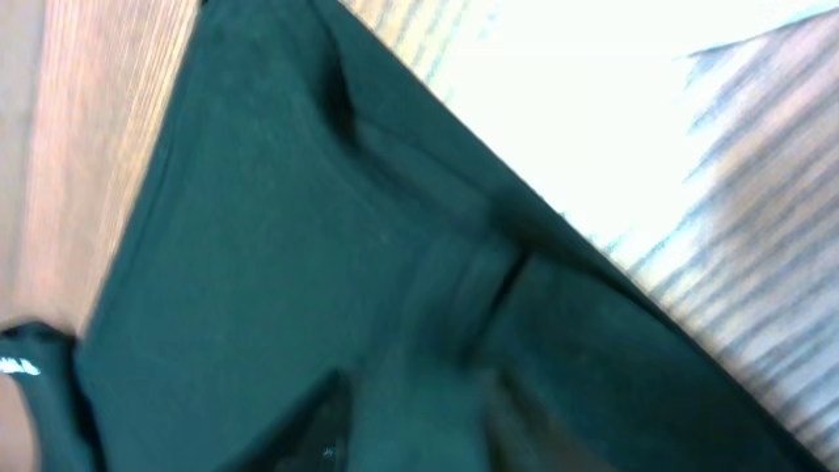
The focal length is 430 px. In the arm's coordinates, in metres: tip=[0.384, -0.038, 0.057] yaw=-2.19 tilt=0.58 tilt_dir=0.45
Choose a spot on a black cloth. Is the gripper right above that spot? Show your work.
Black cloth: at (262, 224)
Where the gripper would land: (510, 306)
Offset right in the picture ≈ -0.130 m
Offset up in the picture ≈ 0.019 m
Picture right, in the arm's axes = (cos(yaw), sin(yaw)) = (cos(-2.19), sin(-2.19)) = (-0.580, -0.814)
Picture up, in the arm's axes = (-sin(yaw), cos(yaw)) = (0.814, -0.580)
Move = offset right × picture right + offset up × picture up = -0.130 × (-0.580, -0.814) + 0.019 × (0.814, -0.580) = (0.091, 0.095) m
Target = tip + move = (0.384, -0.038) + (0.091, 0.095) = (0.475, 0.057) m
Length of the move = √(0.091² + 0.095²) = 0.132 m
Lined up (within 0.02 m)? 0.132 ≥ 0.02, so no
